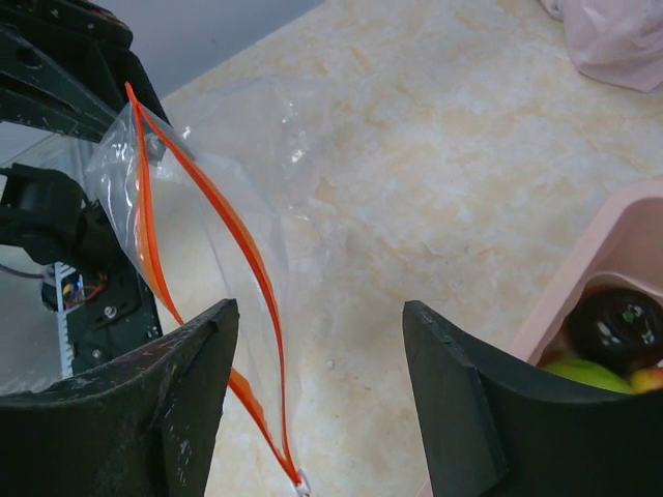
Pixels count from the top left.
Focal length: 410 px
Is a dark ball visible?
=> Yes
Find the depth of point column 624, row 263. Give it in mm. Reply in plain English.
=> The camera sees point column 624, row 263 at a depth of 301 mm.
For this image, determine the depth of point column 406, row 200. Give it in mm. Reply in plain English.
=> Point column 406, row 200 sits 447 mm from the camera.
